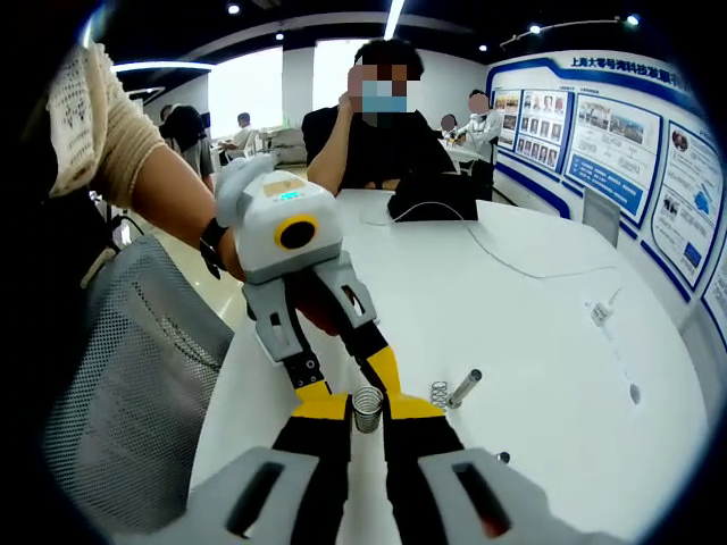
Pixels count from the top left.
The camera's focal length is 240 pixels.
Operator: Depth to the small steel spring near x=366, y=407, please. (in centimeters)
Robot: About 11.5cm
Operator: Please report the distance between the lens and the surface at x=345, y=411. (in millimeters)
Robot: About 86mm
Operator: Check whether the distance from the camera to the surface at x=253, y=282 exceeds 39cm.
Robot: No
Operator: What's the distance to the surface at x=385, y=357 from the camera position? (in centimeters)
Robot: About 16.2cm
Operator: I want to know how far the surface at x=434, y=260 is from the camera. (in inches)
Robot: About 15.9in
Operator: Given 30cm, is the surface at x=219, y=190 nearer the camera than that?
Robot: Yes
